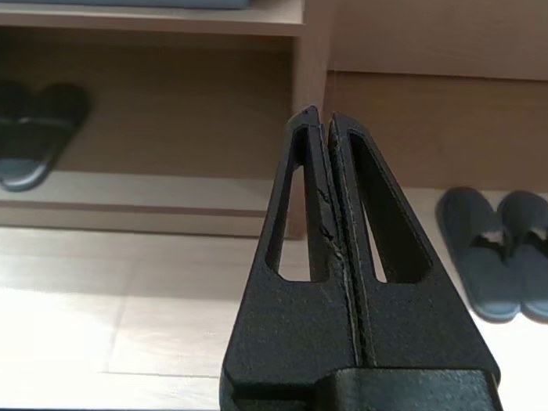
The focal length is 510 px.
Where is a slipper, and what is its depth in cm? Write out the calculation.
Pixel: (466, 215)
Opposite edges: (456, 187), (508, 320)
Apparent span = √((508 - 456)² + (320 - 187)²) = 143 px
True span ≈ 25.6 cm
Depth = focal length · true span / apparent span = 510 · 25.6 / 143 = 91.3 cm
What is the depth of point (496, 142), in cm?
110.5
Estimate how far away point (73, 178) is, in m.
0.892
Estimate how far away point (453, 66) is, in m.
1.263
